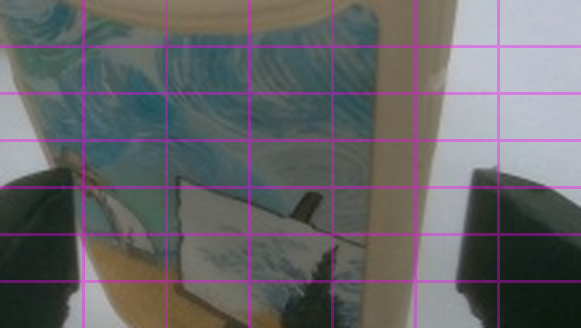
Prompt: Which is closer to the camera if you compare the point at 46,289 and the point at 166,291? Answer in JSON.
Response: {"result": "point at 46,289"}

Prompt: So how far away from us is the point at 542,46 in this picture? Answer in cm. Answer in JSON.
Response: {"result_cm": 33}

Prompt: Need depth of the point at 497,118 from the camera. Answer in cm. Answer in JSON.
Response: {"result_cm": 29}

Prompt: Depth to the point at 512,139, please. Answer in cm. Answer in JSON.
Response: {"result_cm": 28}

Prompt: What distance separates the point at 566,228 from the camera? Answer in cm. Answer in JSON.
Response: {"result_cm": 8}

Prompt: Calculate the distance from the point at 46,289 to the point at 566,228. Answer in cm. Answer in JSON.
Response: {"result_cm": 7}

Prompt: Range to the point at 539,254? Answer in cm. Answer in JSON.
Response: {"result_cm": 8}

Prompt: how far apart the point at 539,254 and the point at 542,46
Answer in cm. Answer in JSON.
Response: {"result_cm": 28}

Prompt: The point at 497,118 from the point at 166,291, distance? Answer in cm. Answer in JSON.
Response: {"result_cm": 20}

